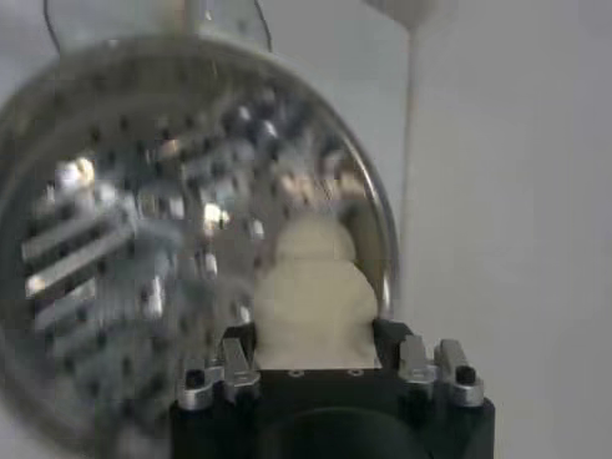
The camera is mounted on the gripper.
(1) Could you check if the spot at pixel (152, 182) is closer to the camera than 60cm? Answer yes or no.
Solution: Yes
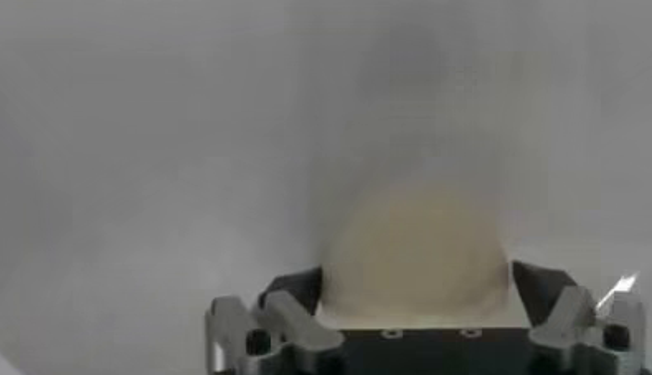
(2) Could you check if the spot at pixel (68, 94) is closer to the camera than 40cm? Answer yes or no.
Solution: Yes
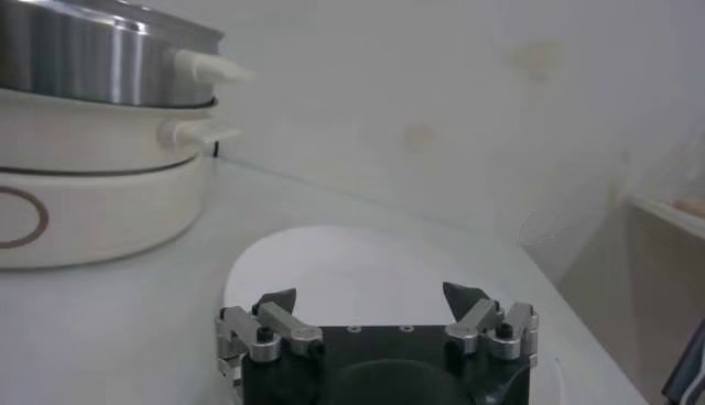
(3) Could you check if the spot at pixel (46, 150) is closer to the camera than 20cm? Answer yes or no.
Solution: No
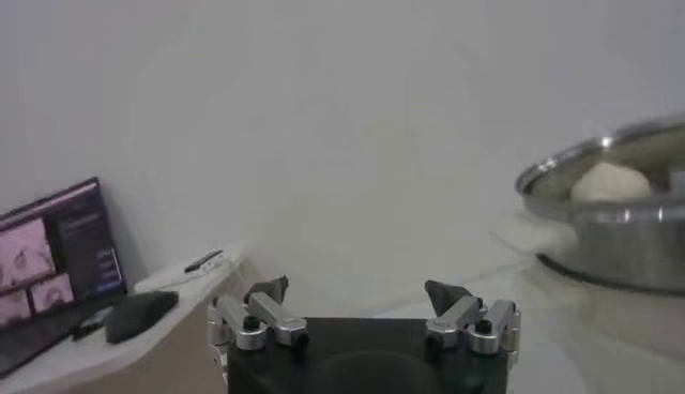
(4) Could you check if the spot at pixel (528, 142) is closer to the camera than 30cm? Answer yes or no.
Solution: No
